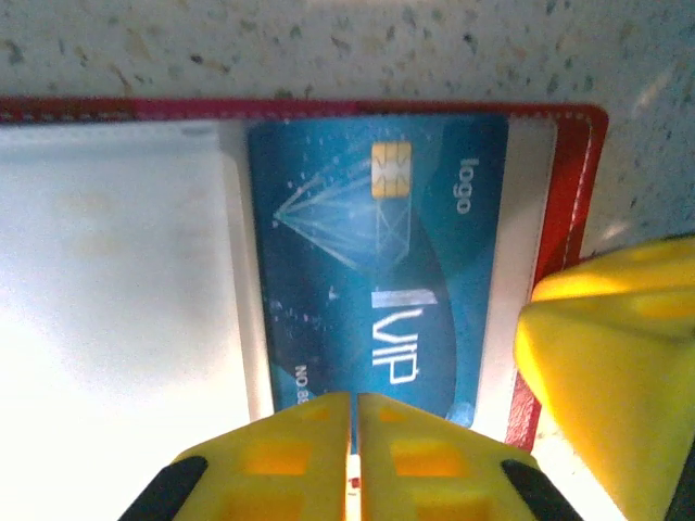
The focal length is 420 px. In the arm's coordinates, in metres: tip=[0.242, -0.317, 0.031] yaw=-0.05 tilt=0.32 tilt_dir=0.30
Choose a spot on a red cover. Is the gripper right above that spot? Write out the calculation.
Red cover: pixel (582, 124)
Going straight down, the gripper lands at: (340, 385)
Error right in the picture ~ 0.062 m
Error up in the picture ~ 0.059 m
Picture right, in the arm's axes = (cos(yaw), sin(yaw)) = (cos(-0.05), sin(-0.05)) = (0.999, -0.050)
Picture up, in the arm's axes = (-sin(yaw), cos(yaw)) = (0.050, 0.999)
Move = error right * picture right + error up * picture up = 0.062 * (0.999, -0.050) + 0.059 * (0.050, 0.999) = (0.065, 0.056) m
Goal = tip + move = (0.242, -0.317) + (0.065, 0.056) = (0.307, -0.261) m
Distance to move = sqrt(0.065**2 + 0.056**2) = 0.086 m
Lined up (within 0.02 m)? 0.086 >= 0.02, so no
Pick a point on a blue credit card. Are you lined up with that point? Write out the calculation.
Blue credit card: pixel (377, 208)
Going straight down, the gripper lands at: (340, 385)
Error right in the picture ~ 0.008 m
Error up in the picture ~ 0.043 m
Picture right, in the arm's axes = (cos(yaw), sin(yaw)) = (cos(-0.05), sin(-0.05)) = (0.999, -0.050)
Picture up, in the arm's axes = (-sin(yaw), cos(yaw)) = (0.050, 0.999)
Move = error right * picture right + error up * picture up = 0.008 * (0.999, -0.050) + 0.043 * (0.050, 0.999) = (0.010, 0.043) m
Goal = tip + move = (0.242, -0.317) + (0.010, 0.043) = (0.252, -0.274) m
Distance to move = sqrt(0.010**2 + 0.043**2) = 0.044 m
Lined up (within 0.02 m)? 0.044 >= 0.02, so no
